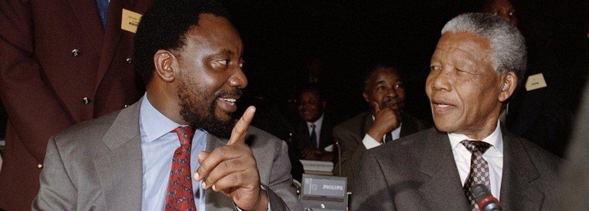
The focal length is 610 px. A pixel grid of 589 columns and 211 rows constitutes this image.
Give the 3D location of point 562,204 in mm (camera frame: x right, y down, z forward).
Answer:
(358, 133, 817)

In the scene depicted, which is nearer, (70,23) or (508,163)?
(508,163)

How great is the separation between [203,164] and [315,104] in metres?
5.27

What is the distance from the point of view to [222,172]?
69.0 inches

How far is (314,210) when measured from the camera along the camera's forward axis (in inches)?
93.8

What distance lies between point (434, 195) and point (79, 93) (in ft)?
5.51

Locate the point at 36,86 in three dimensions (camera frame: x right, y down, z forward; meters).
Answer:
(-1.13, -0.08, 2.67)

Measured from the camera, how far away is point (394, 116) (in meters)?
4.15

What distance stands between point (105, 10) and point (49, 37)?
0.32 m

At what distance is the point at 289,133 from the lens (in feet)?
20.1

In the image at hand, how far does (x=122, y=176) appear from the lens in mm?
2154

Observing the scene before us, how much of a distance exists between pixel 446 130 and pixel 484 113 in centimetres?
18

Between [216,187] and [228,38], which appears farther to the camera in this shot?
[228,38]

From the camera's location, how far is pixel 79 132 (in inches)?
88.4

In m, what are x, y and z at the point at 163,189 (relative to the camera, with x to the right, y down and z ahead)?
(-0.48, 0.31, 2.23)

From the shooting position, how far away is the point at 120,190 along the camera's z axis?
6.99 ft

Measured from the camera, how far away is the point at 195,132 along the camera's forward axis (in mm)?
2414

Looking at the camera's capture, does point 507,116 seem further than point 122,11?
Yes

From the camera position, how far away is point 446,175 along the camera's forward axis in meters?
2.38

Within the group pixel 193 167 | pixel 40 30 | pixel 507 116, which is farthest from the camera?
pixel 507 116

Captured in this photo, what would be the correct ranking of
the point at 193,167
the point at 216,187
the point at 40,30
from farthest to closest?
the point at 40,30 → the point at 193,167 → the point at 216,187

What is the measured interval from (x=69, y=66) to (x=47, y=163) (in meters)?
0.80

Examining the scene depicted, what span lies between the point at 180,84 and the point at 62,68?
0.83 meters
